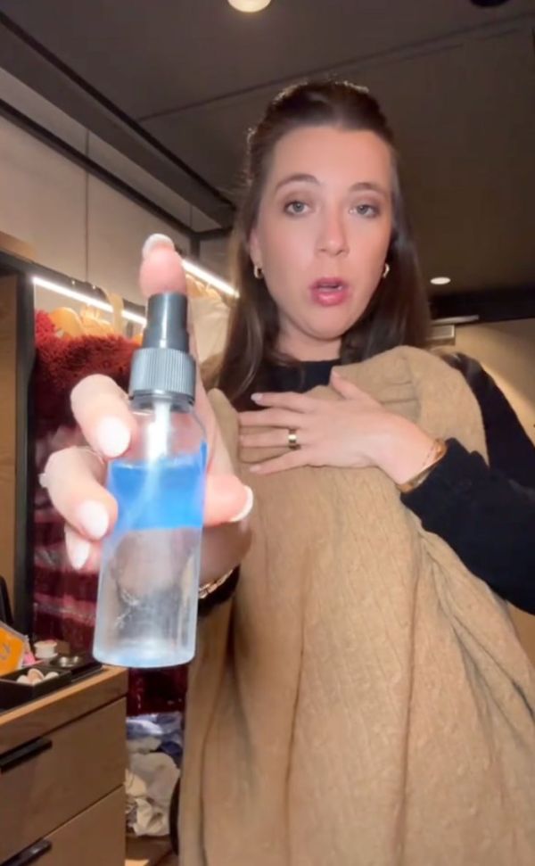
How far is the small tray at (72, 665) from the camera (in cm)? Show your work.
Edge pixels: (51, 667), (101, 667)
Physical size ≈ 8.2 cm
Size in the image = 101 - 51 = 50 px
Focal length ≈ 720 px
Distance from the camera = focal length · physical size / size in the image = 720 · 8.2 / 50 = 118.1 cm
